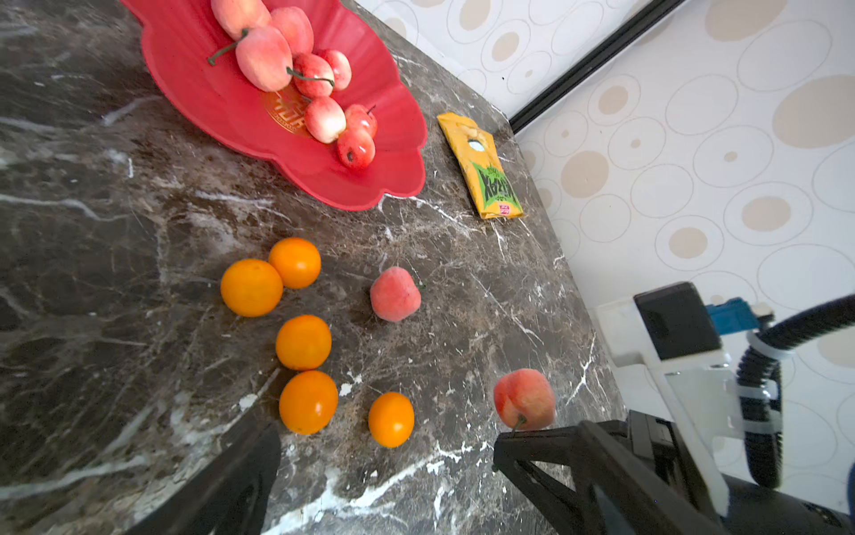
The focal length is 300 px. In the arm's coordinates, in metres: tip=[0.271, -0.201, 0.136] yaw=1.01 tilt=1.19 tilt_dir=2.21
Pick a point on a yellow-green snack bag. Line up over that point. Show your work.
Yellow-green snack bag: pixel (497, 203)
Going straight down, the gripper lands at: (275, 455)
Offset right in the picture ≈ 0.255 m
Offset up in the picture ≈ 0.339 m
Picture right, in the arm's axes = (cos(yaw), sin(yaw)) = (cos(1.01), sin(1.01)) = (0.532, 0.847)
Picture up, in the arm's axes = (-sin(yaw), cos(yaw)) = (-0.847, 0.532)
Move = offset right * picture right + offset up * picture up = 0.255 * (0.532, 0.847) + 0.339 * (-0.847, 0.532) = (-0.151, 0.396) m
New position = tip + move = (0.271, -0.201) + (-0.151, 0.396) = (0.120, 0.195) m
Distance to move = sqrt((-0.151)^2 + 0.396^2) = 0.424 m
Lined up to begin with (within 0.02 m)? 0.424 >= 0.02, so no
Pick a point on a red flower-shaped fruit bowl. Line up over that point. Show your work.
Red flower-shaped fruit bowl: pixel (254, 119)
Going straight down, the gripper lands at: (275, 455)
Offset right in the picture ≈ -0.080 m
Offset up in the picture ≈ 0.217 m
Picture right, in the arm's axes = (cos(yaw), sin(yaw)) = (cos(1.01), sin(1.01)) = (0.532, 0.847)
Picture up, in the arm's axes = (-sin(yaw), cos(yaw)) = (-0.847, 0.532)
Move = offset right * picture right + offset up * picture up = -0.080 * (0.532, 0.847) + 0.217 * (-0.847, 0.532) = (-0.226, 0.048) m
New position = tip + move = (0.271, -0.201) + (-0.226, 0.048) = (0.045, -0.153) m
Distance to move = sqrt((-0.226)^2 + 0.048^2) = 0.231 m
Lined up to begin with (within 0.02 m)? 0.231 >= 0.02, so no
